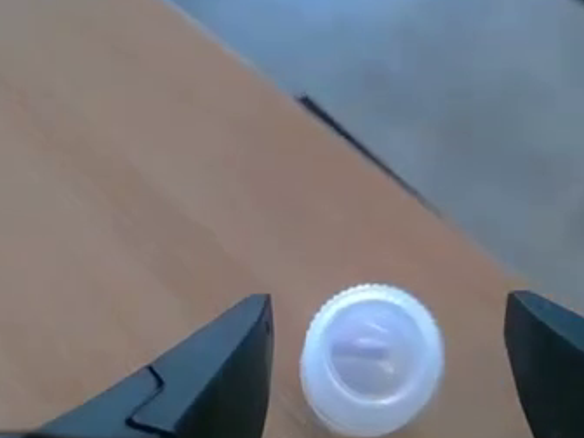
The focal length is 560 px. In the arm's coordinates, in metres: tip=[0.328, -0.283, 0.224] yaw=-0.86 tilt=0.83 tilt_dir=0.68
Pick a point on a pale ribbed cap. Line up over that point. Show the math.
Pale ribbed cap: pixel (371, 360)
Going straight down, the gripper lands at: (387, 345)
Gap right in the image ≈ -0.003 m
Gap up in the image ≈ -0.004 m
Image right, in the arm's axes = (cos(yaw), sin(yaw)) = (cos(-0.86), sin(-0.86)) = (0.652, -0.758)
Image up, in the arm's axes = (-sin(yaw), cos(yaw)) = (0.758, 0.652)
Move = gap right * image right + gap up * image up = -0.003 * (0.652, -0.758) + (-0.004) * (0.758, 0.652) = (-0.005, 0.000) m
Target = tip + move = (0.328, -0.283) + (-0.005, 0.000) = (0.323, -0.283) m
Distance to move = sqrt((-0.005)^2 + 0.000^2) = 0.005 m
Already lined up (within 0.02 m)? 0.005 < 0.02, so yes
